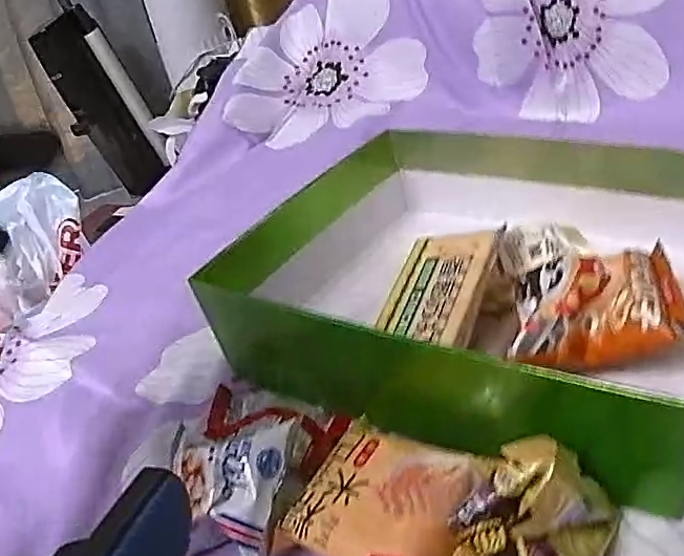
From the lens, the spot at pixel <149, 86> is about 159.0 centimetres away.
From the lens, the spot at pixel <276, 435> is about 27.8 centimetres away.
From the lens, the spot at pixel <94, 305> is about 51.9 centimetres away.
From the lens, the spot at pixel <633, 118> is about 55.2 centimetres away.
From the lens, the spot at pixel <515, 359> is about 29.2 centimetres away.
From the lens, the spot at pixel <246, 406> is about 35.7 centimetres away.
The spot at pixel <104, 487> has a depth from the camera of 34.2 centimetres.
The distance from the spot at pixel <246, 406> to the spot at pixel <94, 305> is 23.0 centimetres.
